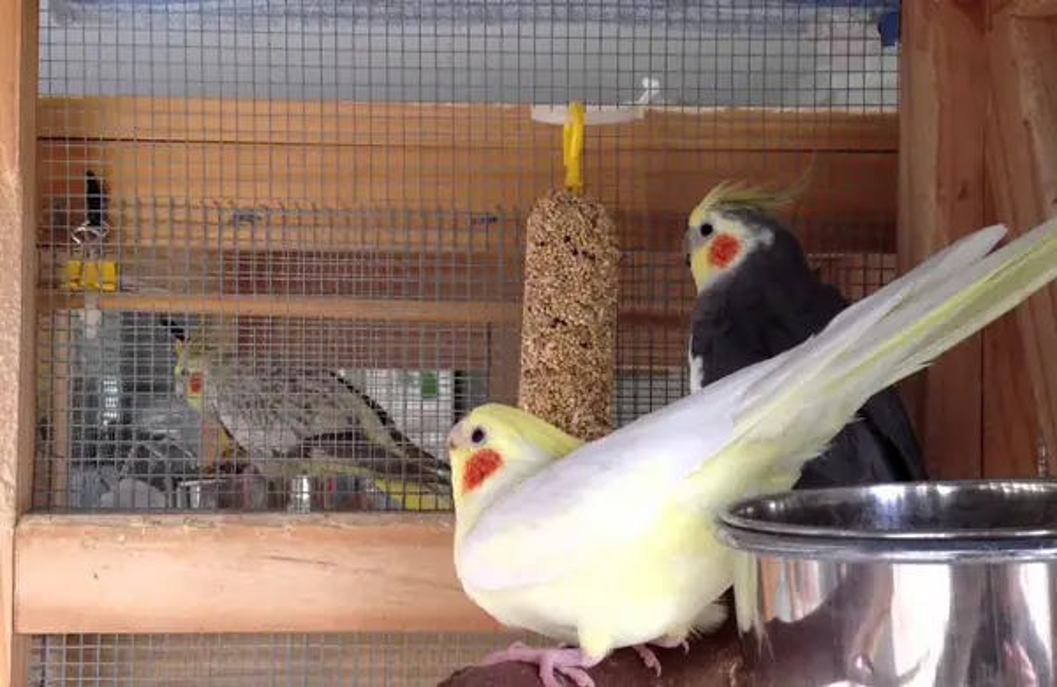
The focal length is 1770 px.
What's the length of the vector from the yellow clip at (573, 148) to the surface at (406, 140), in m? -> 0.159m
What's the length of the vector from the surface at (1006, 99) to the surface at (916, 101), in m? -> 0.051m
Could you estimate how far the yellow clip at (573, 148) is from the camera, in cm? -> 77.2cm
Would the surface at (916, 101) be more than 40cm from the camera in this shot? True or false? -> true
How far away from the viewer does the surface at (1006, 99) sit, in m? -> 0.782m
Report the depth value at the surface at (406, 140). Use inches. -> 35.7in
